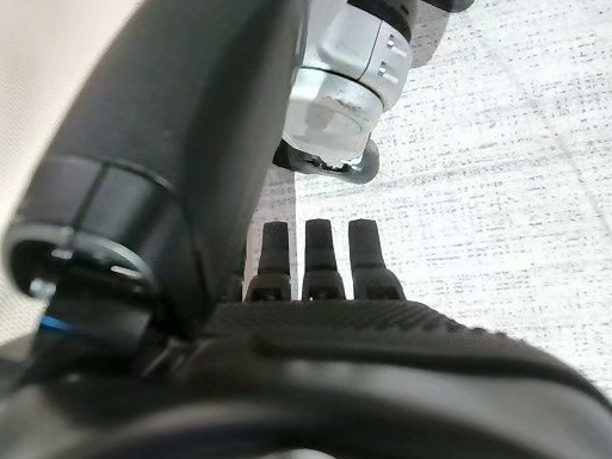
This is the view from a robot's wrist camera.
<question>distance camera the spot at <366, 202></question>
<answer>645 mm</answer>
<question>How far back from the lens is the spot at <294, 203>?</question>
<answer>663 mm</answer>
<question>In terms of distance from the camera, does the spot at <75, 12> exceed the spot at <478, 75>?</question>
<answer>no</answer>
